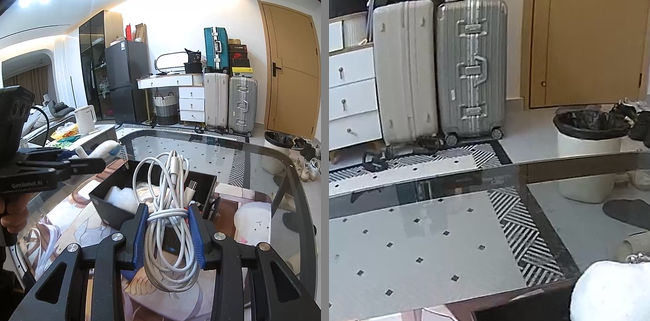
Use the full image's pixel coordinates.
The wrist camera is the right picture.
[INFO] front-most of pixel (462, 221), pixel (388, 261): pixel (388, 261)
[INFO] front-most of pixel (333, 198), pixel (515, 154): pixel (333, 198)
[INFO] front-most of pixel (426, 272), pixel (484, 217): pixel (426, 272)
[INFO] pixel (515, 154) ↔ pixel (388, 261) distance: 1.413 meters
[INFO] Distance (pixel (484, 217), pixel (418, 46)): 1.447 meters
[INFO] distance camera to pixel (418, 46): 1.732 meters
